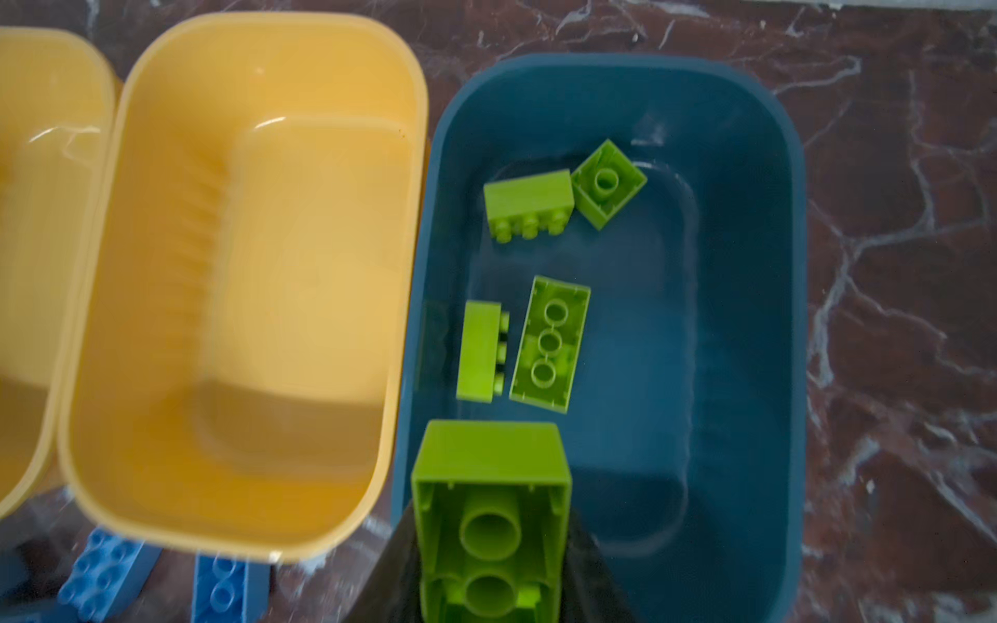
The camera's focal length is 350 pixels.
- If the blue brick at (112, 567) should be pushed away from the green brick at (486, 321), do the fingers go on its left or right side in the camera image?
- right
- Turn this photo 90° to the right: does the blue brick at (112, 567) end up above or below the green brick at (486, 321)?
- above
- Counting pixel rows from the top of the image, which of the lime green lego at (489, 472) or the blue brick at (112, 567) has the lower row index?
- the lime green lego
